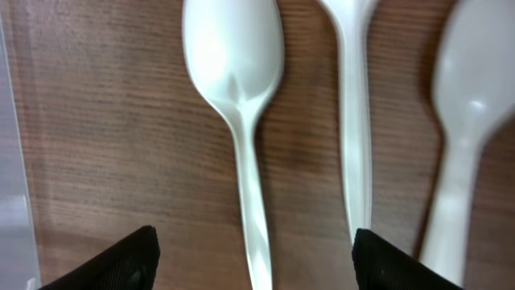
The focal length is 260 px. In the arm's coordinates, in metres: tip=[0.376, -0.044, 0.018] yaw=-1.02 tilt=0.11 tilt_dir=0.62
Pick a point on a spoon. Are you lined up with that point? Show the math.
Spoon: at (475, 84)
Going straight down, the gripper lands at: (255, 198)
Offset right in the image: about 0.087 m
Offset up in the image: about 0.054 m
Image right, in the arm's axes = (cos(yaw), sin(yaw)) = (cos(-1.02), sin(-1.02)) = (0.523, -0.852)
Image up, in the arm's axes = (-sin(yaw), cos(yaw)) = (0.852, 0.523)
Move = offset right * image right + offset up * image up = 0.087 * (0.523, -0.852) + 0.054 * (0.852, 0.523) = (0.092, -0.046) m
Target = tip + move = (0.376, -0.044) + (0.092, -0.046) = (0.468, -0.090) m
Length of the move = sqrt(0.092^2 + (-0.046)^2) = 0.103 m
Lined up (within 0.02 m)? 0.103 >= 0.02, so no
